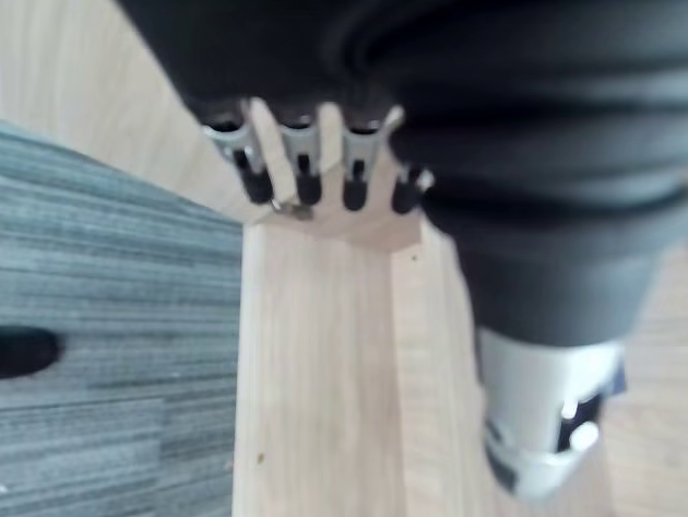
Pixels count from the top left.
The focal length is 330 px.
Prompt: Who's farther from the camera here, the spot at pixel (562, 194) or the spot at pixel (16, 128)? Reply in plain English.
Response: The more distant is the spot at pixel (16, 128).

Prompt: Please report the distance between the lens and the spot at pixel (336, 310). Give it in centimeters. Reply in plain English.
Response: Around 67.5cm.

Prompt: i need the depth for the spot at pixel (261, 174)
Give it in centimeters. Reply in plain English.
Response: I'd estimate 13.7cm.

